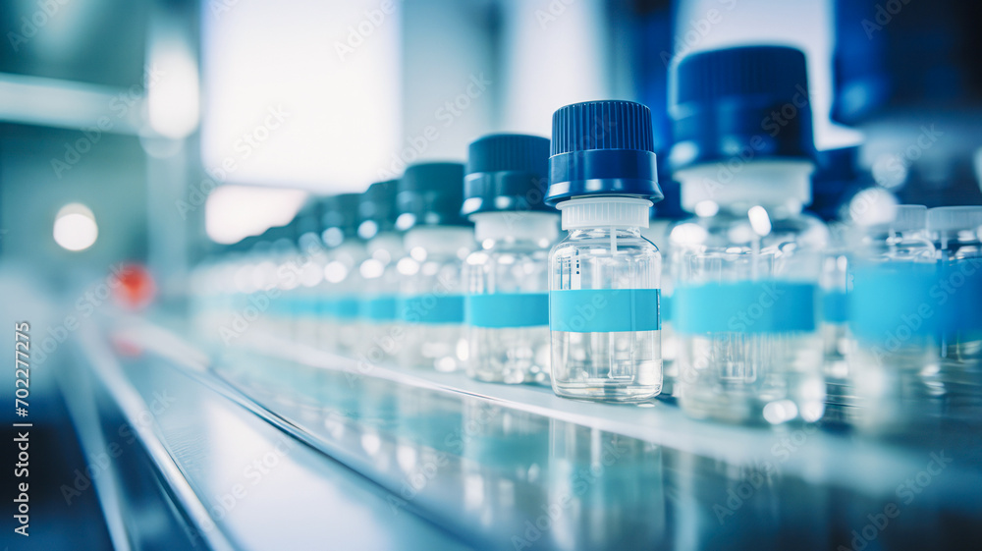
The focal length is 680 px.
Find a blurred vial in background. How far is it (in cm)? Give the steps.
Position in the image: (747, 238)
Opposite edges: (738, 49), (753, 420)
Span in pixels = sqrt((753 - 738)^2 + (420 - 49)^2) = 371 px
True span: about 6.0 cm
Depth = focal length * true span / span in pixels = 680 * 6.0 / 371 = 11.0 cm
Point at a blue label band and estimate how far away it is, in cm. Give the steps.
Position in the image: (745, 307)
Opposite edges: (674, 309), (815, 305)
Span in pixels = sqrt((815 - 674)^2 + (309 - 305)^2) = 141 px
True span: about 2.2 cm
Depth = focal length * true span / span in pixels = 680 * 2.2 / 141 = 10.6 cm
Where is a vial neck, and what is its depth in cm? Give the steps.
Position in the image: (746, 188)
Opposite edges: (681, 190), (810, 185)
Span in pixels = sqrt((810 - 681)^2 + (190 - 185)^2) = 129 px
True span: about 2.1 cm
Depth = focal length * true span / span in pixels = 680 * 2.1 / 129 = 11.1 cm
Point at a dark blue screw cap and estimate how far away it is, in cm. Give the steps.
Position in the image: (740, 106)
Opposite edges: (671, 114), (808, 97)
Span in pixels = sqrt((808 - 671)^2 + (114 - 97)^2) = 138 px
True span: about 2.2 cm
Depth = focal length * true span / span in pixels = 680 * 2.2 / 138 = 10.8 cm
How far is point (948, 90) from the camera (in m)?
0.138
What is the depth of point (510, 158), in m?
0.150
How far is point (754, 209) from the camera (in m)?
0.114
